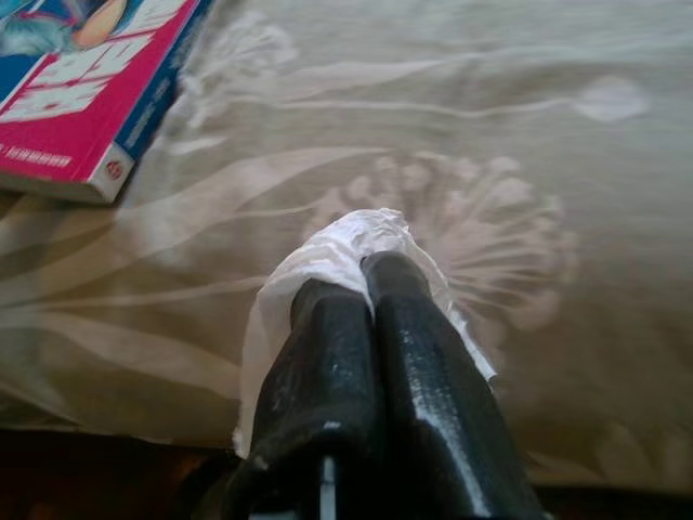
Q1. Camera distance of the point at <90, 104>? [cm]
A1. Looks like 16.4 cm.

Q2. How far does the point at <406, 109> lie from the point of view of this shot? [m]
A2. Roughly 0.169 m from the viewpoint.

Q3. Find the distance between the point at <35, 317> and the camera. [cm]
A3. 17.0 cm, roughly.

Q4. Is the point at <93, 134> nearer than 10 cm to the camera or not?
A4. No.

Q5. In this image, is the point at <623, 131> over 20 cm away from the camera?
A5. No.

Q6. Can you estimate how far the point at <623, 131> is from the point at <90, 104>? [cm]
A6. My estimate is 19.7 cm.

